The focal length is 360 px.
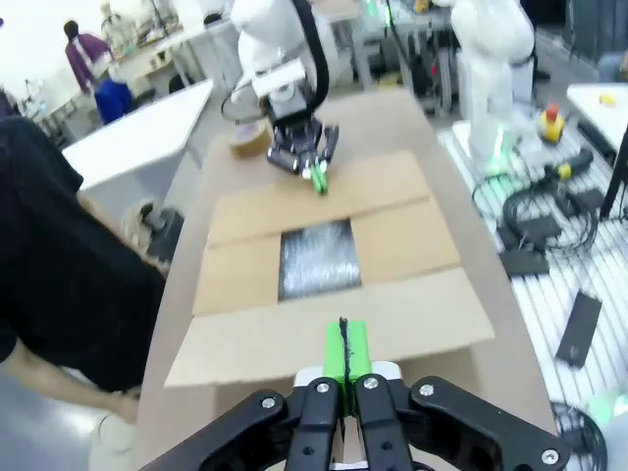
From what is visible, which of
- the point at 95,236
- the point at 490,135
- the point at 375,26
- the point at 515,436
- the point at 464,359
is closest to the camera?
the point at 515,436

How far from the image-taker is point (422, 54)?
7.602ft

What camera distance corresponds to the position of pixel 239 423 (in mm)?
91

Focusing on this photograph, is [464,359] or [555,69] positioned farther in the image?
[555,69]

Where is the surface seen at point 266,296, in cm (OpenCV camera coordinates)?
(-5.8, 7.2, 44.5)

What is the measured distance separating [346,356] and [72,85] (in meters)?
5.34

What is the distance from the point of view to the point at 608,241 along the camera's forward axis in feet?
1.96

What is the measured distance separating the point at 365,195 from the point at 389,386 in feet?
1.42

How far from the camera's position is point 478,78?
723 millimetres

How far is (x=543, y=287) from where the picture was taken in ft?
1.94

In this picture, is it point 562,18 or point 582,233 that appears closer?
point 582,233

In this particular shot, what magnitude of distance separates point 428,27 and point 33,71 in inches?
190.17

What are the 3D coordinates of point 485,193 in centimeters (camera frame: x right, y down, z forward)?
(42.0, -11.2, 79.1)

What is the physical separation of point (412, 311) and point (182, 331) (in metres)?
0.40

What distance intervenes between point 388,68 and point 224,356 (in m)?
2.67

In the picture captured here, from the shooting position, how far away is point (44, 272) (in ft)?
1.53

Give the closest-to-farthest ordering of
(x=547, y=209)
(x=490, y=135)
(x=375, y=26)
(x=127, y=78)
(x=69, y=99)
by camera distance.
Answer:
(x=547, y=209)
(x=490, y=135)
(x=375, y=26)
(x=127, y=78)
(x=69, y=99)

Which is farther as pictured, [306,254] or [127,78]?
[127,78]

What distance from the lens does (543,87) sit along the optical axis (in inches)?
91.65

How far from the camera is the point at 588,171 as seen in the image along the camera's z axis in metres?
0.73

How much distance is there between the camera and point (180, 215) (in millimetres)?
1711

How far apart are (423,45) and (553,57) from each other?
1737 mm

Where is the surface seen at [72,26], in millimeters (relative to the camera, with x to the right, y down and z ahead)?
(-2649, -2360, 2745)
